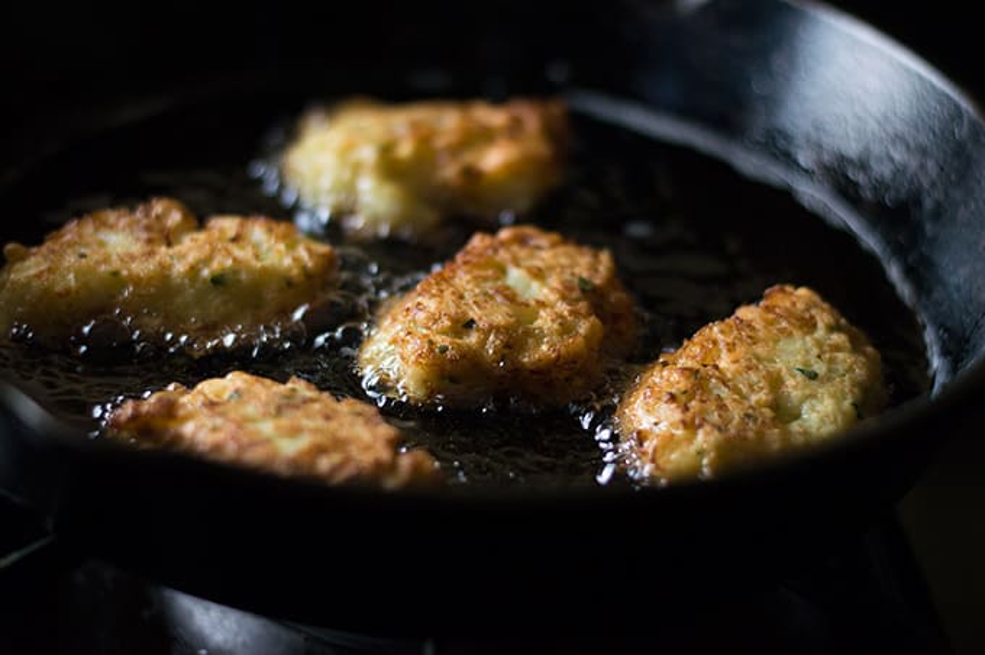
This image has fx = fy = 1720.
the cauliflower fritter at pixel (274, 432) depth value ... 0.399 m
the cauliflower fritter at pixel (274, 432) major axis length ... 0.075 m
